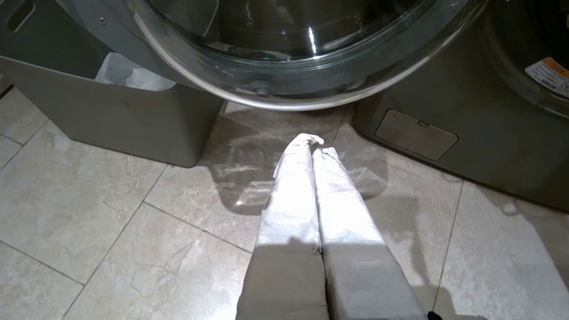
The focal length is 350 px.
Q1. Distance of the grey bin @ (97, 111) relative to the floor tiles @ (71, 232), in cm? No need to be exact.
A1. About 29cm

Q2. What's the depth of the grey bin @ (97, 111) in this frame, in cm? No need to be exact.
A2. About 67cm

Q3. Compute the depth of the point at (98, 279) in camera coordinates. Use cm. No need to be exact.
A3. About 71cm

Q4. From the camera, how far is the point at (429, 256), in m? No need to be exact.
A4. About 0.78m

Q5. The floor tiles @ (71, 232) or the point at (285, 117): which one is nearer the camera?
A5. The floor tiles @ (71, 232)

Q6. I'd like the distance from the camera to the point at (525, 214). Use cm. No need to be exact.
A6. About 85cm

